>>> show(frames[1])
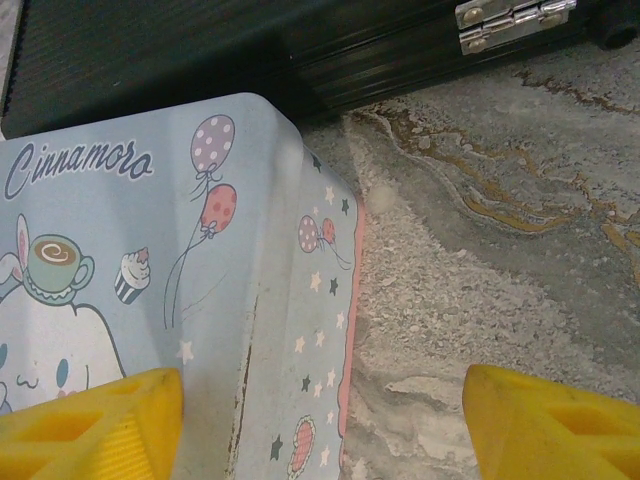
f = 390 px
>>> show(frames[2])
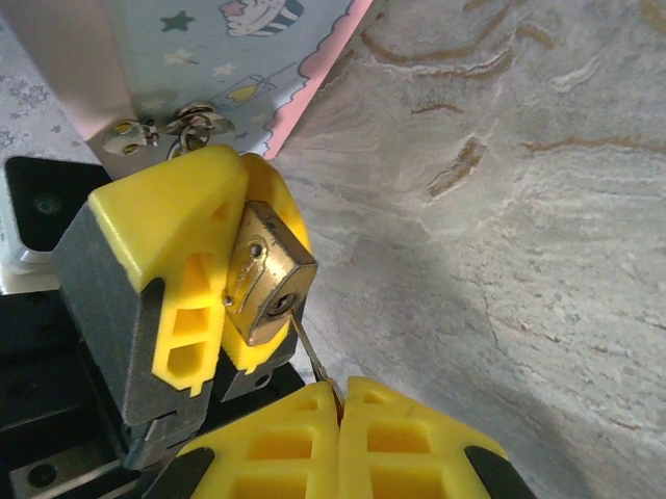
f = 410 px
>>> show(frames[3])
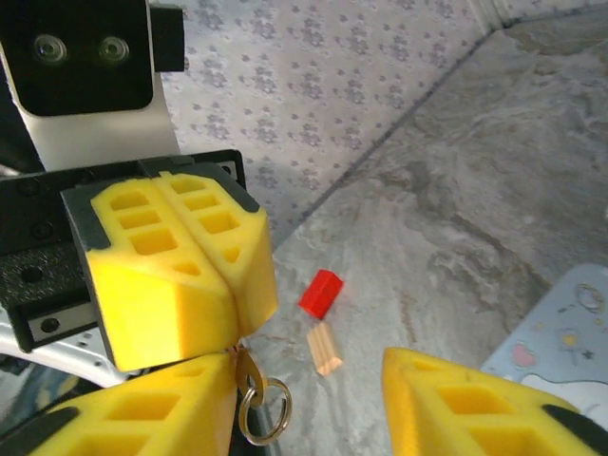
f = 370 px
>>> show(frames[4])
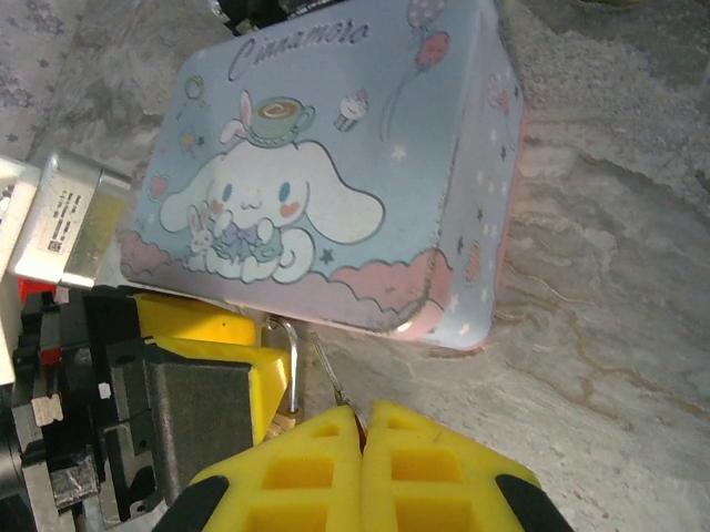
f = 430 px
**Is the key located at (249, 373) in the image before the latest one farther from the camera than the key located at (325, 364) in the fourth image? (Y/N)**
N

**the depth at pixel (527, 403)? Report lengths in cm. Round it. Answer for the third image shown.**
6 cm

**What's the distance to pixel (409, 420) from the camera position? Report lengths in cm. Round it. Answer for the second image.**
7 cm

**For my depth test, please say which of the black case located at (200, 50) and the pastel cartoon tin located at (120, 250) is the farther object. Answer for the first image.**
the black case

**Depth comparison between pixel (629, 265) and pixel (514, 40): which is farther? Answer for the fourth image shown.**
pixel (514, 40)

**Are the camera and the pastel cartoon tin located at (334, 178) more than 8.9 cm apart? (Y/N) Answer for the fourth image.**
Y

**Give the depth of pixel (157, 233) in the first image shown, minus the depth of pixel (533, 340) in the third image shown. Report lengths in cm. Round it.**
-13 cm

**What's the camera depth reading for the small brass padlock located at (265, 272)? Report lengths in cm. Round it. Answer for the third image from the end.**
10 cm

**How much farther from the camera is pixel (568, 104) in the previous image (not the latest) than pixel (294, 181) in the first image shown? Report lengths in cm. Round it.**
35 cm

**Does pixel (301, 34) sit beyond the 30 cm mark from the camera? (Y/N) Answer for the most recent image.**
N

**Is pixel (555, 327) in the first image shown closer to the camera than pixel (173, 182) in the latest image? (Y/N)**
Y

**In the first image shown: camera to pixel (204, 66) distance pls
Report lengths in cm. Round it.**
14 cm

